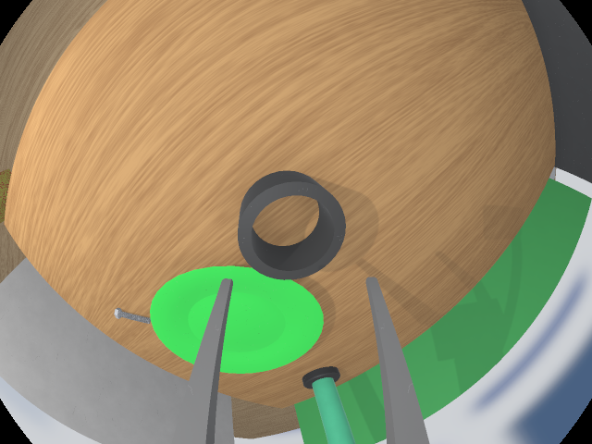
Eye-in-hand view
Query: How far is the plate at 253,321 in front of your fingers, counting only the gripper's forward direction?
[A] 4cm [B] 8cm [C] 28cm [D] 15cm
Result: A
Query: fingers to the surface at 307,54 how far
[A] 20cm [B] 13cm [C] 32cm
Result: A
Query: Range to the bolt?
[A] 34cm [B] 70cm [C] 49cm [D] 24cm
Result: D
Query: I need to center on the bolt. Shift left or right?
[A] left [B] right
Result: A
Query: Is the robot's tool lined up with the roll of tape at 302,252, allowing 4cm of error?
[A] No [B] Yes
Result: A
